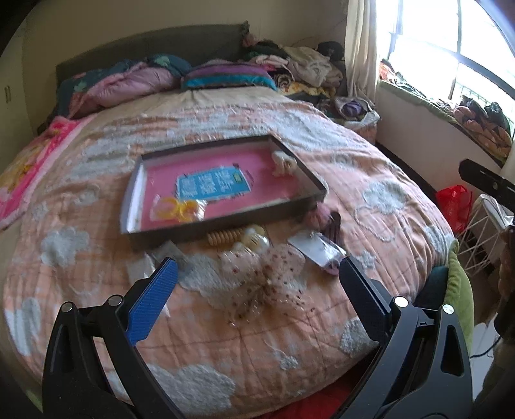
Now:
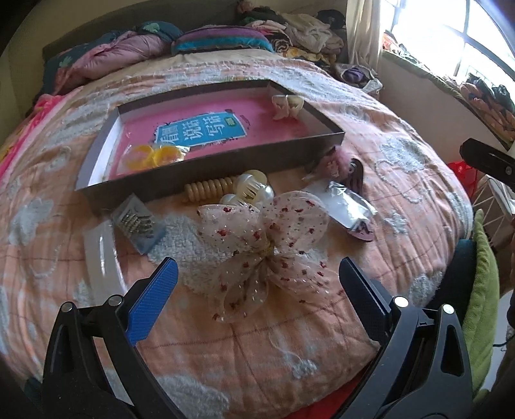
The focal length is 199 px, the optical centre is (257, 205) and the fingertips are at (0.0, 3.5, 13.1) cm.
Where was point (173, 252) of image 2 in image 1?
[199, 280]
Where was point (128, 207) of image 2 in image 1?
[166, 249]
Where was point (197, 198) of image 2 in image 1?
[215, 243]
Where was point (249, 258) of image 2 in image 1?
[252, 286]
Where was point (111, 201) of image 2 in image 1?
[148, 242]
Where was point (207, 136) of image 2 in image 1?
[220, 191]
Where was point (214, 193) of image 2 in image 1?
[227, 240]
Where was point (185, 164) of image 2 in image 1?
[207, 221]
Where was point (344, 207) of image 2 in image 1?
[321, 250]
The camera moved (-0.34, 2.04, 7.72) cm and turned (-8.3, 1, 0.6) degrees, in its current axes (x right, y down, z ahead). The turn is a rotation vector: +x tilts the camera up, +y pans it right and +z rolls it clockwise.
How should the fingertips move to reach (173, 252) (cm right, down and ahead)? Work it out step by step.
In image 1: (199, 280)
Lens distortion: small
With the camera's turn undone = (199, 280) rotated by (8.3, -1, -0.6) degrees = (198, 249)
Disparity in x = 198 - 173 = 25 px
Pixels from centre = 198 - 257 = -59 px
Depth = (focal length * move right - pixels from centre * move ahead) / disparity = (199 * (-0.34) - (-59) * 7.72) / 25 = (-67.66 - (-455.48)) / 25 = 387.82 / 25 = 15.5 cm
Right of the camera: about -7.0 cm
Down from the camera: about 4.0 cm
Offset = (right, down, depth) - fingertips = (-7.0, 4.0, 15.5) - (0.0, 3.5, 13.1) = (-7.0, 0.5, 2.4) cm
Would the fingertips close on that exact spot? no
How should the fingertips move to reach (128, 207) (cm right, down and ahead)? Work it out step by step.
In image 1: (166, 249)
Lens distortion: too large to triangulate
Depth: about 14.2 cm
Right of the camera: about -10.8 cm
Down from the camera: about 0.2 cm
Offset = (right, down, depth) - fingertips = (-10.8, 0.2, 14.2) - (0.0, 3.5, 13.1) = (-10.8, -3.3, 1.1) cm
Would the fingertips close on that exact spot? no
